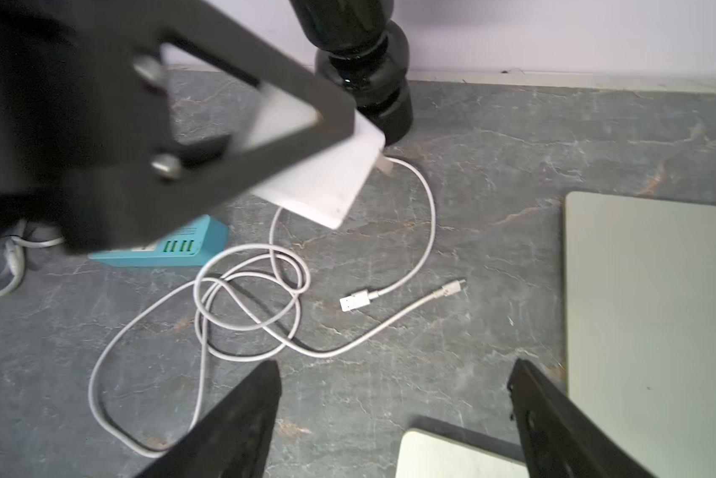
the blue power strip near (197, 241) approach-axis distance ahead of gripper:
8.2 inches
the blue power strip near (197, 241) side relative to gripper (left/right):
left
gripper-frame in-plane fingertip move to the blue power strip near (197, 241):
left 8.6 inches, down 2.9 inches
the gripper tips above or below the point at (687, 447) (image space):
above
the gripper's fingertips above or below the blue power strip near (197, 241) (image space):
below
